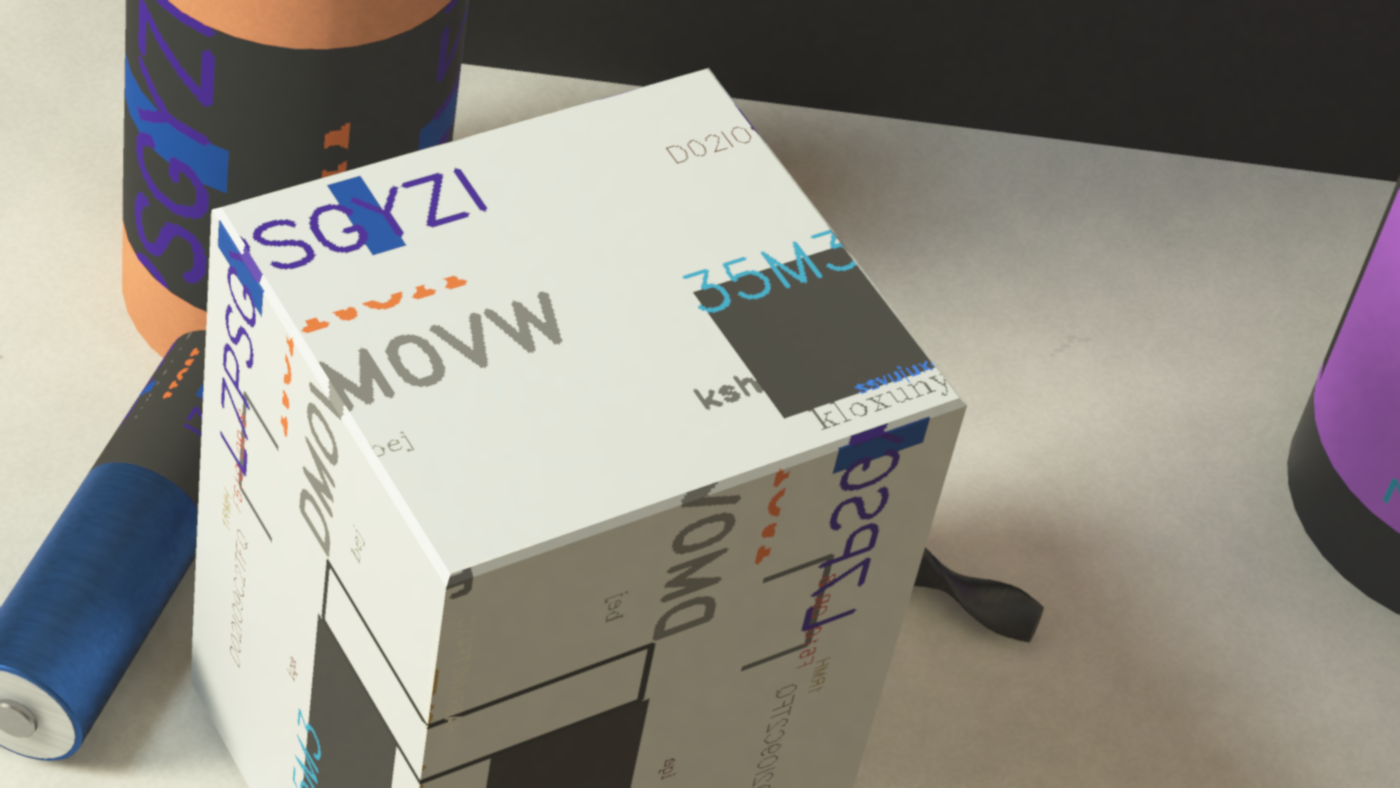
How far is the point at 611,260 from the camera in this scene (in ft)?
1.257

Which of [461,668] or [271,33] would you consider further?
[271,33]

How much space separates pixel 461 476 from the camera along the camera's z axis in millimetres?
358

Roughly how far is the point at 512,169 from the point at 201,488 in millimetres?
61

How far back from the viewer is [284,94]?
0.438 meters

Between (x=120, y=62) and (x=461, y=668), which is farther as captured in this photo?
(x=120, y=62)

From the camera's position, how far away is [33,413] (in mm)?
475

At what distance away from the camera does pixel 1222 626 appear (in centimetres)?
47.9

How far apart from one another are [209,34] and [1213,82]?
176 millimetres

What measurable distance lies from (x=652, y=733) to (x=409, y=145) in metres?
0.102

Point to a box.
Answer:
(557,465)

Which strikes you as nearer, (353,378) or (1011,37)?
(353,378)

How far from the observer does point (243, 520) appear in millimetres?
405

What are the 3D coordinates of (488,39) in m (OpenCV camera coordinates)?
(-0.034, -0.056, 0.532)

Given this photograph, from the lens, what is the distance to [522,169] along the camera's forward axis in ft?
1.283

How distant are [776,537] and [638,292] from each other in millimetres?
32

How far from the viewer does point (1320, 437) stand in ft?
1.594

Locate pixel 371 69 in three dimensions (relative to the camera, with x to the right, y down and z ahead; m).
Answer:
(-0.043, -0.043, 0.439)
